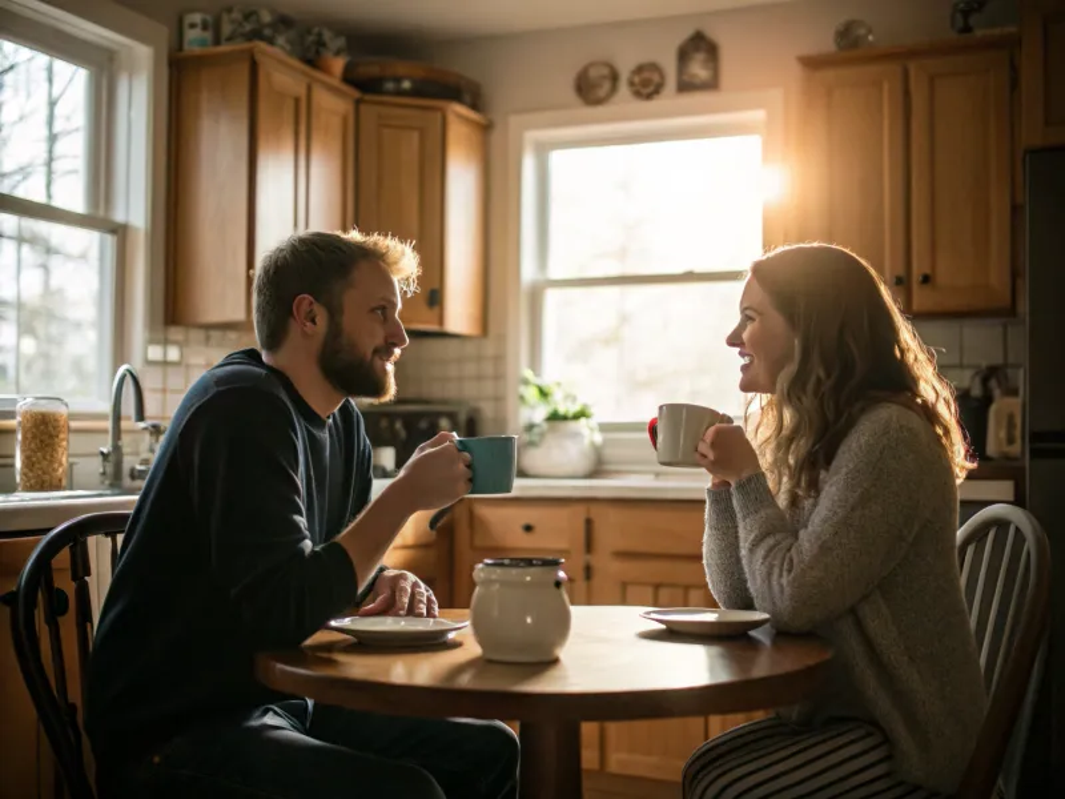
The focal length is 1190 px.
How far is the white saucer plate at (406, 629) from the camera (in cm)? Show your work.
Edges: (325, 625), (468, 625)
Physical size ≈ 18.2 cm
Size in pixels = 468 − 325 = 143 px
Distance from the camera = focal length × physical size / size in pixels = 1190 × 18.2 / 143 = 151.5 cm
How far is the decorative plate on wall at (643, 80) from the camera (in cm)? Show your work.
Edges: (646, 61), (646, 100)
Physical size ≈ 14.7 cm
Size in pixels = 100 − 61 = 39 px
Distance from the camera = focal length × physical size / size in pixels = 1190 × 14.7 / 39 = 448.5 cm
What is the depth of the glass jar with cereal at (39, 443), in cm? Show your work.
Edges: (41, 396), (41, 491)
Physical size ≈ 25.0 cm
Size in pixels = 491 − 396 = 95 px
Distance from the camera = focal length × physical size / size in pixels = 1190 × 25.0 / 95 = 313.2 cm
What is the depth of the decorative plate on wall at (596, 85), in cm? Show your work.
Edges: (596, 60), (596, 105)
Physical size ≈ 17.4 cm
Size in pixels = 105 − 60 = 45 px
Distance from the camera = focal length × physical size / size in pixels = 1190 × 17.4 / 45 = 460.1 cm
